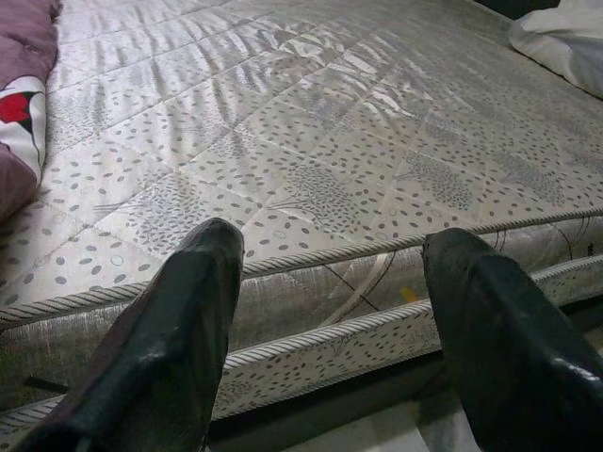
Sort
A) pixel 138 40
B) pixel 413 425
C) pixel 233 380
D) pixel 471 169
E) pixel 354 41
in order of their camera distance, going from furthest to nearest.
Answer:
pixel 354 41 > pixel 413 425 > pixel 138 40 > pixel 471 169 > pixel 233 380

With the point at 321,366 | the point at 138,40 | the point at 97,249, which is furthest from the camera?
the point at 138,40

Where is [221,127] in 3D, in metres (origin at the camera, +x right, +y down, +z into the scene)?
(-0.093, -0.110, 0.443)

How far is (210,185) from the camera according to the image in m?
0.364

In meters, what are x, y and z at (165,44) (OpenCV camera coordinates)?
(-0.209, -0.271, 0.582)

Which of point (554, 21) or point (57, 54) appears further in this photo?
point (554, 21)

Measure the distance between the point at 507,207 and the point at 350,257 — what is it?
0.228m

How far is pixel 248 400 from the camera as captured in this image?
0.382 metres

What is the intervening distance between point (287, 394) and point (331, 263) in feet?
0.592

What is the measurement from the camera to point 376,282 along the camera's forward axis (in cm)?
34.4

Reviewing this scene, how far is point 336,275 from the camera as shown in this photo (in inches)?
12.79

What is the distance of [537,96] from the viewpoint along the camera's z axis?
29.87 inches

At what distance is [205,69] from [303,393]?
451mm

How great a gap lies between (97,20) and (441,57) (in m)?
0.656

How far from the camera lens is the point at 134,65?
0.515 m

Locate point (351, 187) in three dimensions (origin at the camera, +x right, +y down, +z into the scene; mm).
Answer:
(52, -36, 404)

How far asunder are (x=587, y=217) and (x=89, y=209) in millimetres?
542

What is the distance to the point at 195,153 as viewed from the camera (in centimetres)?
39.8

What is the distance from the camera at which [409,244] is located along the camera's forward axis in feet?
1.166

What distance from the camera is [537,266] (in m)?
0.444

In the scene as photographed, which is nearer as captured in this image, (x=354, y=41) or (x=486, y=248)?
(x=486, y=248)

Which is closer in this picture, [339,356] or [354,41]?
[339,356]

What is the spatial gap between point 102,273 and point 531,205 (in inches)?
17.97
